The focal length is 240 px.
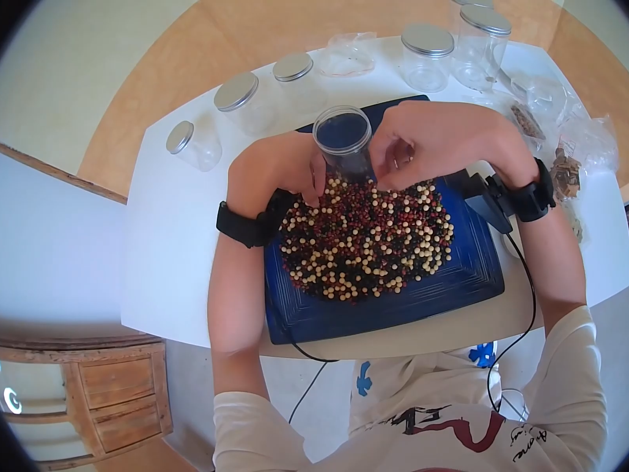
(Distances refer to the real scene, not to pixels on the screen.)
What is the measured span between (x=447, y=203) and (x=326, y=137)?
0.177 m

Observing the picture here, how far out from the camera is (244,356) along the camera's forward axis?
27.3 centimetres

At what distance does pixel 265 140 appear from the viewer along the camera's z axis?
22.7 cm

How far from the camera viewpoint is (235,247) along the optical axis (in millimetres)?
240

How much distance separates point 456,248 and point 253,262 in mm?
242

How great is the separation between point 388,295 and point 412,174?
155 millimetres

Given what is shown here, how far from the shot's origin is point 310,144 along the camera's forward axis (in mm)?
257

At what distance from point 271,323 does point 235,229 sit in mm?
151

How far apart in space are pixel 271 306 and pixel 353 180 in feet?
0.665

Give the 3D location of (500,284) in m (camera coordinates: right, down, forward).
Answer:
(0.228, 0.060, 0.227)

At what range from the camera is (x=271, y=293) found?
1.049 ft

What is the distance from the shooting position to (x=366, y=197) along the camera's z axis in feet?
1.005

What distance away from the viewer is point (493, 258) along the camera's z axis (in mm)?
236

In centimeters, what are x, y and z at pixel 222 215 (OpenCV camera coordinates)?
(-9.1, -2.0, 22.7)

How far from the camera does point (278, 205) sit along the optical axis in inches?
10.58

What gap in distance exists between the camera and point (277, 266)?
328 millimetres

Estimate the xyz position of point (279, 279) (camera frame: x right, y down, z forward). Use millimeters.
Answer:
(-47, 59, 324)

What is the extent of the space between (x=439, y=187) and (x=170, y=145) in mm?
436
